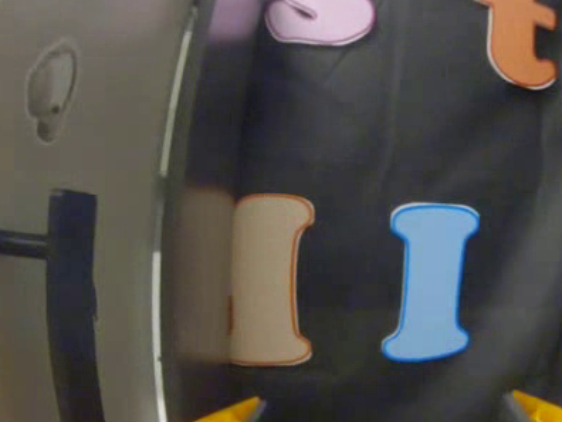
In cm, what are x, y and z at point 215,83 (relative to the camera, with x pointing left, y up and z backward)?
(7.1, 14.5, -44.3)

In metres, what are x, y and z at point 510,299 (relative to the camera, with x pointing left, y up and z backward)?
(-0.410, -0.185, -0.735)

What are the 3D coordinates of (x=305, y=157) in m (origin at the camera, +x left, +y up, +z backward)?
(-0.038, 0.098, -0.722)

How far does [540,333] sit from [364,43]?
0.681 metres

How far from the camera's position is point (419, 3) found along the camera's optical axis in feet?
2.412

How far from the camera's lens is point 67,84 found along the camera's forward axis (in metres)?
0.214

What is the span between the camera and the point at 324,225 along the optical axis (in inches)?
28.53

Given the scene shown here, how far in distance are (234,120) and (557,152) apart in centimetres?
59.8

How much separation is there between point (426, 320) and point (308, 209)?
0.299m

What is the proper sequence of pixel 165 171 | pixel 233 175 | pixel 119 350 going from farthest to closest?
pixel 233 175 > pixel 165 171 > pixel 119 350

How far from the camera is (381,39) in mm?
729

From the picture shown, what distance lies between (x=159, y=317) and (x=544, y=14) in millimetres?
928

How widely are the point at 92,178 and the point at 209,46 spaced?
0.196 m

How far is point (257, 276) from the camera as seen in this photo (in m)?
0.716

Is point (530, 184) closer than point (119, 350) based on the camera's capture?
No

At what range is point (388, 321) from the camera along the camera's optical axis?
28.82 inches

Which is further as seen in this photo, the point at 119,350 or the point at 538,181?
the point at 538,181

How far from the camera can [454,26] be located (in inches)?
29.00

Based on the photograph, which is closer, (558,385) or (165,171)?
(165,171)

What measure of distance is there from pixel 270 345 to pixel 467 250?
0.385 meters

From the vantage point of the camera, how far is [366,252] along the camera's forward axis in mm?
729

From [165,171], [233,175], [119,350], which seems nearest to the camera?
[119,350]

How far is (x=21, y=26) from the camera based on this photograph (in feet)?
0.531
